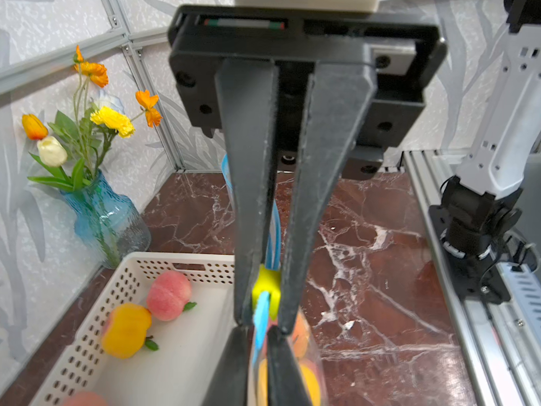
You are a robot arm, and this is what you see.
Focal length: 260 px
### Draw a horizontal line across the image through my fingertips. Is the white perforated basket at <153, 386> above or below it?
In the image, the white perforated basket at <153, 386> is below the fingertips.

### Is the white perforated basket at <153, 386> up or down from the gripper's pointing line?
It's down.

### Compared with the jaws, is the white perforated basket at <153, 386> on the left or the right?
That's left.

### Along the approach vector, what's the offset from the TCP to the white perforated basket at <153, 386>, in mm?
Around 165 millimetres to go.

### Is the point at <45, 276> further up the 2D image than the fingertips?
Yes.

